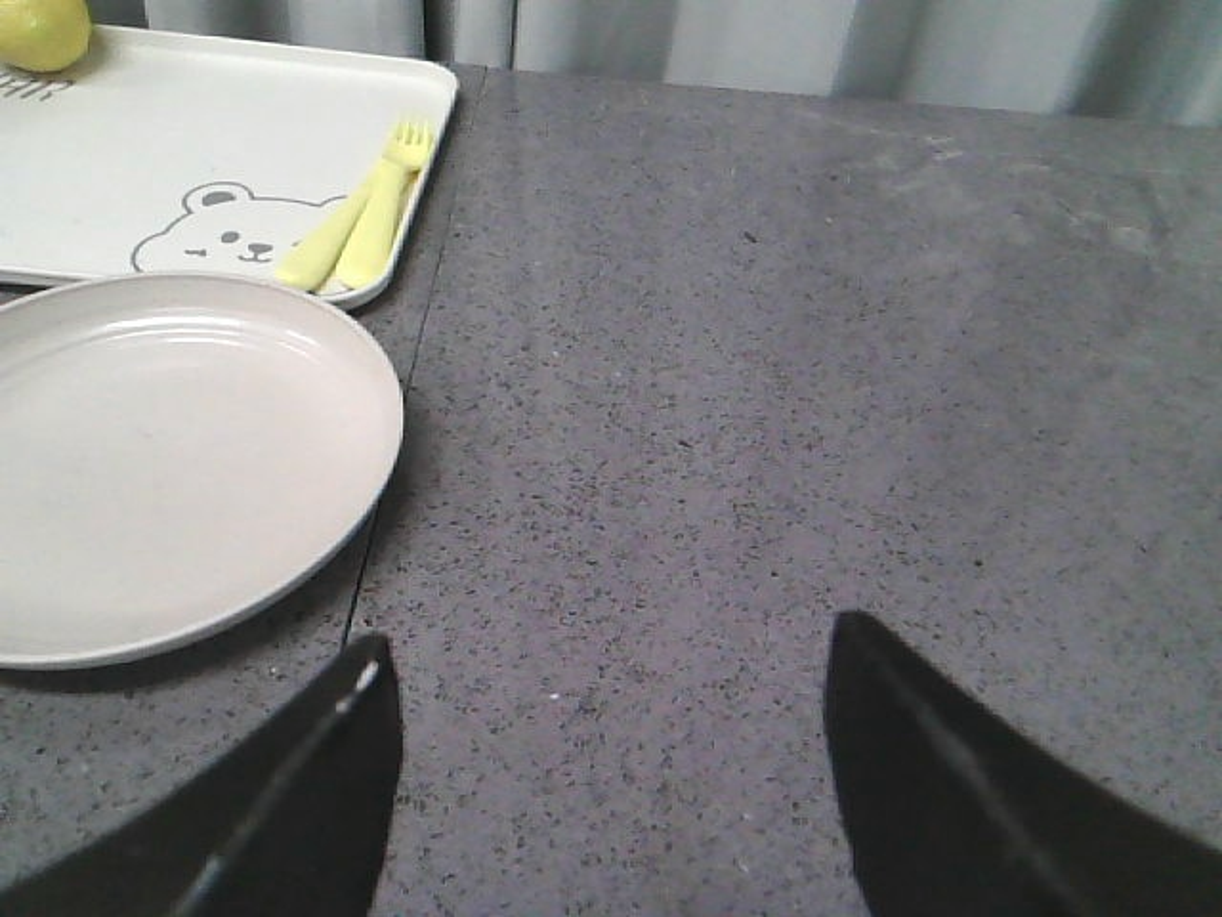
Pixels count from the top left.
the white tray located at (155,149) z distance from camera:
53 cm
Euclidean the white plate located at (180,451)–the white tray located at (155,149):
24 cm
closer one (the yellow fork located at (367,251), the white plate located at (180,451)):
the white plate
